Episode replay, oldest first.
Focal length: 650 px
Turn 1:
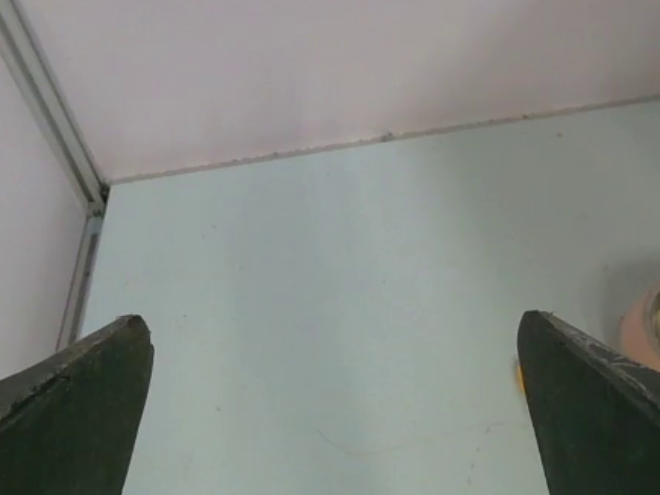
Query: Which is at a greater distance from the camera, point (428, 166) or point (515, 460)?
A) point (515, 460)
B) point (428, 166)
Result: B
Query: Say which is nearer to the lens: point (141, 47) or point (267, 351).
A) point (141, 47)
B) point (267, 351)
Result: B
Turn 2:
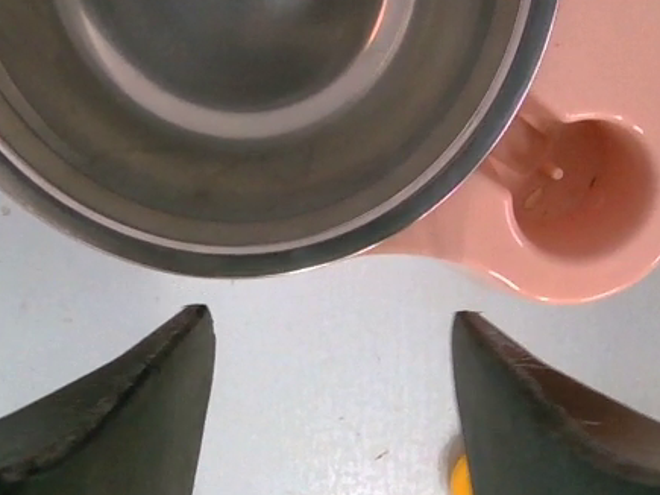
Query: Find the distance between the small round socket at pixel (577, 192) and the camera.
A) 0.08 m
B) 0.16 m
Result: B
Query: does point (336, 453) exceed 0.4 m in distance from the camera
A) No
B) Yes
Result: A
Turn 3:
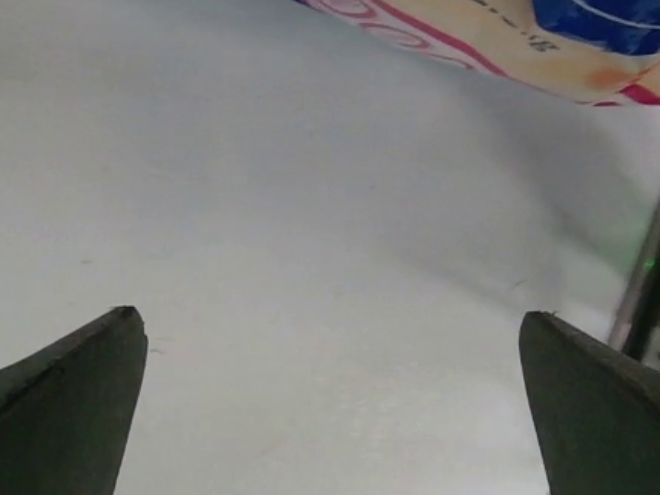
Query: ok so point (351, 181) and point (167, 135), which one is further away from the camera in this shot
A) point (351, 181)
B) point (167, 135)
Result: A
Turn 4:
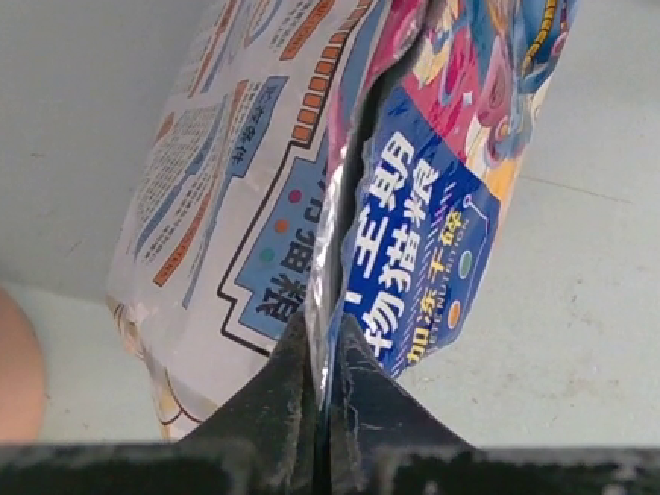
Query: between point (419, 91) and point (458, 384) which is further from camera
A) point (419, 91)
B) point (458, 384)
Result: B
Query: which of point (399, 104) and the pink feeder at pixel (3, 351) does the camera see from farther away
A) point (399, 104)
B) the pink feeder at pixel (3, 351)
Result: B
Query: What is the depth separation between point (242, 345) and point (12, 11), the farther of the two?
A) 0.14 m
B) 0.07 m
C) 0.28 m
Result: C
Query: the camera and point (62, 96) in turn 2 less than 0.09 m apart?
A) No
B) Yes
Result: A
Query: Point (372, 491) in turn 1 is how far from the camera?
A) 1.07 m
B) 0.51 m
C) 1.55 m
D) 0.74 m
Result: B
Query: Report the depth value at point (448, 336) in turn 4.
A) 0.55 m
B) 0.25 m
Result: B
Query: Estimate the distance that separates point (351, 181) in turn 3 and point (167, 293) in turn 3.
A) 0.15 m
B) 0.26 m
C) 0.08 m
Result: C
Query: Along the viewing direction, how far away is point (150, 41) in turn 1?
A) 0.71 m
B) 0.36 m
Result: A
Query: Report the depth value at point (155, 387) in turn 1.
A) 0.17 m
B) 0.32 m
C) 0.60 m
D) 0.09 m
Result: C
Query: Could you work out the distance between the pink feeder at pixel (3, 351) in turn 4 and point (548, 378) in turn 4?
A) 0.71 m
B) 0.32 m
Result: B
